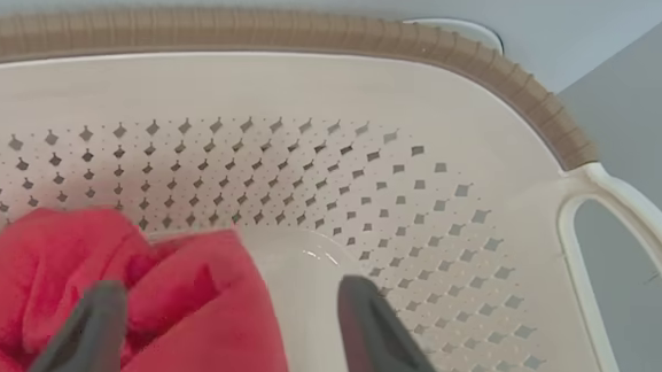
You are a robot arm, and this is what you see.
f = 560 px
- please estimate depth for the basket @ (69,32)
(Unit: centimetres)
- around 14.3 centimetres
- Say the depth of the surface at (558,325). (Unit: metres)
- around 0.197 metres
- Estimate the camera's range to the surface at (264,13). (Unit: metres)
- around 0.161 metres
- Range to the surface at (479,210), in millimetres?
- around 213 millimetres
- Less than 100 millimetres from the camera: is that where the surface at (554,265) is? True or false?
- false
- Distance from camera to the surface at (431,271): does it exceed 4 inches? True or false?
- true
